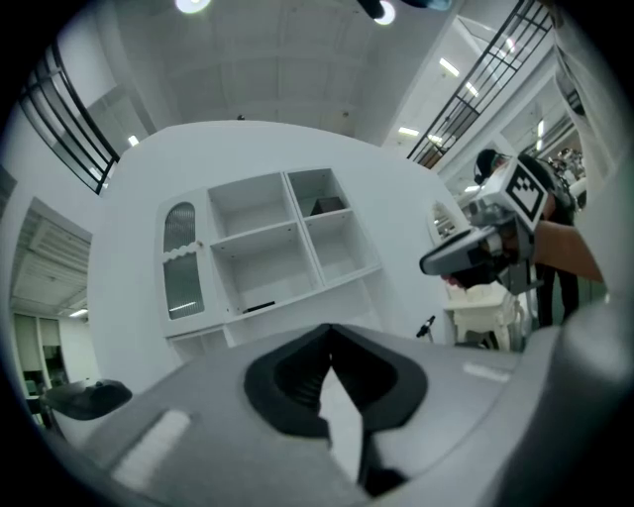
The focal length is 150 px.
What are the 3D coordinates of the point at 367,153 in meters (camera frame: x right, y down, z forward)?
(0.473, -1.014, 1.350)

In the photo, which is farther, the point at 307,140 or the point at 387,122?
the point at 387,122

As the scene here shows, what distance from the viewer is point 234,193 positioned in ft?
2.400

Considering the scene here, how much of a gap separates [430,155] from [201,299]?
5.067 m

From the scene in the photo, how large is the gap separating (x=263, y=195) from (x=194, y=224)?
423 mm

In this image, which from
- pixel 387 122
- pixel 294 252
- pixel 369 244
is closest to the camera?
pixel 369 244

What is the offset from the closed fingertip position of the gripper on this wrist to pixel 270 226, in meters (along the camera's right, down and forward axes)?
(-0.226, -0.165, 0.516)

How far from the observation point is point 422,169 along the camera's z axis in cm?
152.3

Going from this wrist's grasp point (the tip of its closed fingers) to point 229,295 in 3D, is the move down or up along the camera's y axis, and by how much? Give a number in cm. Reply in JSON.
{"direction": "down", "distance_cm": 14.6}

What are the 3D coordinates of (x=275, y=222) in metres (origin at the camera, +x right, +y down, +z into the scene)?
(-0.281, -0.184, 0.897)

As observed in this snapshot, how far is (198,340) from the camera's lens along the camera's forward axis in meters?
0.564

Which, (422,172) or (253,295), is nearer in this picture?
(253,295)

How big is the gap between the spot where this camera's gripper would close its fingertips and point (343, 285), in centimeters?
76.5

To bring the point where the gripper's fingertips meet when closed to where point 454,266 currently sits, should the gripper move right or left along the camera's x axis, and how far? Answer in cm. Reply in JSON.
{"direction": "right", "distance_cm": 15.5}

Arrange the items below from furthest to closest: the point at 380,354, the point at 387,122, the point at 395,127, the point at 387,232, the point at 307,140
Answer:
the point at 395,127, the point at 387,122, the point at 307,140, the point at 387,232, the point at 380,354

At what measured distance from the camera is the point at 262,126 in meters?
1.229

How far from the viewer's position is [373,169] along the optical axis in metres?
1.266

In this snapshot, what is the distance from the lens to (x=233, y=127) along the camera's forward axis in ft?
3.799

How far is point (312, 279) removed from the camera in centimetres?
68.8

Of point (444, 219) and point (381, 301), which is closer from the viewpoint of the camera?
point (381, 301)

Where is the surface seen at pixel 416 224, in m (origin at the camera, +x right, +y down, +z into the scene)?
(0.813, -0.235, 1.142)

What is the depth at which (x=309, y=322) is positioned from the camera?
75.0cm

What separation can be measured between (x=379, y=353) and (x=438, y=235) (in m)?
1.437

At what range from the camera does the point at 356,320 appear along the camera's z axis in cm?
79.5

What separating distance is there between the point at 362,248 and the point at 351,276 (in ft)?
0.662

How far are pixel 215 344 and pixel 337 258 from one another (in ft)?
2.701

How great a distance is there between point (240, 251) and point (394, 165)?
1.663 meters
